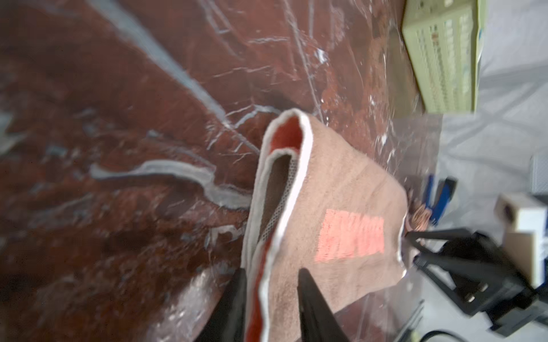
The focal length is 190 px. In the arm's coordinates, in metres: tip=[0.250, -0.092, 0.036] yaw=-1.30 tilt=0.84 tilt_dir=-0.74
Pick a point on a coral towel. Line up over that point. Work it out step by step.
Coral towel: at (328, 211)
Where the gripper would land: (265, 277)
Error right in the picture: about 0.067 m
Error up in the picture: about 0.019 m
Picture right, in the arm's axes = (cos(yaw), sin(yaw)) = (cos(-1.30), sin(-1.30)) = (0.267, -0.964)
Picture up, in the arm's axes = (-sin(yaw), cos(yaw)) = (0.964, 0.267)
Move = error right * picture right + error up * picture up = 0.067 * (0.267, -0.964) + 0.019 * (0.964, 0.267) = (0.036, -0.060) m
Goal = tip + move = (0.250, -0.092) + (0.036, -0.060) = (0.286, -0.152) m
Length of the move = sqrt(0.036^2 + (-0.060)^2) = 0.070 m
Lined up already (within 0.02 m)? 0.070 >= 0.02, so no
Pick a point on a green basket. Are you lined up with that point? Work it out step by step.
Green basket: at (442, 27)
Where the gripper would land: (265, 277)
Error right in the picture: about 0.298 m
Error up in the picture: about 0.225 m
Picture right, in the arm's axes = (cos(yaw), sin(yaw)) = (cos(-1.30), sin(-1.30)) = (0.267, -0.964)
Picture up, in the arm's axes = (-sin(yaw), cos(yaw)) = (0.964, 0.267)
Move = error right * picture right + error up * picture up = 0.298 * (0.267, -0.964) + 0.225 * (0.964, 0.267) = (0.296, -0.227) m
Goal = tip + move = (0.250, -0.092) + (0.296, -0.227) = (0.546, -0.319) m
Length of the move = sqrt(0.296^2 + (-0.227)^2) = 0.373 m
Lined up (within 0.02 m)? 0.373 >= 0.02, so no
